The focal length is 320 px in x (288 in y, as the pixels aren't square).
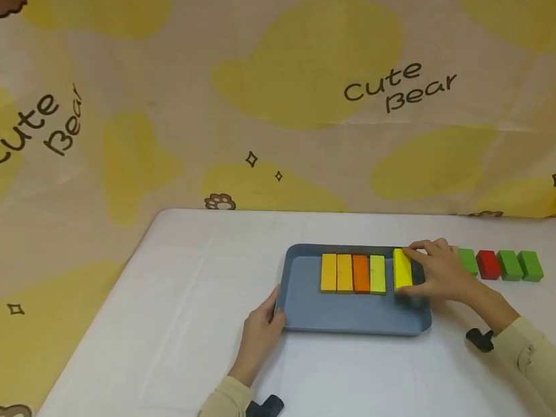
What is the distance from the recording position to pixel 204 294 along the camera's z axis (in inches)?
25.83

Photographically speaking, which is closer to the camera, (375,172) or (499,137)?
(499,137)

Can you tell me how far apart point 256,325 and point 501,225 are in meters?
0.58

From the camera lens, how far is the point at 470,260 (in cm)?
58.7

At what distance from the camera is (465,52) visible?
0.44 m

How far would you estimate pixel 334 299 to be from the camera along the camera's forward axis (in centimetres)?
59.5

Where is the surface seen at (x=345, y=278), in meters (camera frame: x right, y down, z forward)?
(0.133, 0.152, 0.615)

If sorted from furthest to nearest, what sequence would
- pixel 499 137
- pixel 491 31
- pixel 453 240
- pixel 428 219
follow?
pixel 428 219 → pixel 453 240 → pixel 499 137 → pixel 491 31

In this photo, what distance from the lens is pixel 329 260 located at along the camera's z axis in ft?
2.14

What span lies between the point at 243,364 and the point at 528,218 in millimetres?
689

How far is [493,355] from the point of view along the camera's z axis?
1.464 ft

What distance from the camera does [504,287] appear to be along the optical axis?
21.91 inches

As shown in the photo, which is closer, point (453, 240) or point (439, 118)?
point (439, 118)

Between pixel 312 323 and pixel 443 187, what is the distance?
40.2cm

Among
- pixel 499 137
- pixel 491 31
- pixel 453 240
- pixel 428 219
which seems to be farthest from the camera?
pixel 428 219

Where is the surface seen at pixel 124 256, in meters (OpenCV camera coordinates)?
(-0.310, 0.110, 0.722)

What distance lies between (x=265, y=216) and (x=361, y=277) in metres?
0.29

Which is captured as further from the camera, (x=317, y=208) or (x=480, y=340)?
(x=317, y=208)

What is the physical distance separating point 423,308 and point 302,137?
1.388ft

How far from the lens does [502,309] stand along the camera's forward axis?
16.34 inches

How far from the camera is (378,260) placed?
0.63m

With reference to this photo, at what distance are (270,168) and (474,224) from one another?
0.48m

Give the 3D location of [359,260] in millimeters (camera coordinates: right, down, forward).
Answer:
(168, 119, 636)
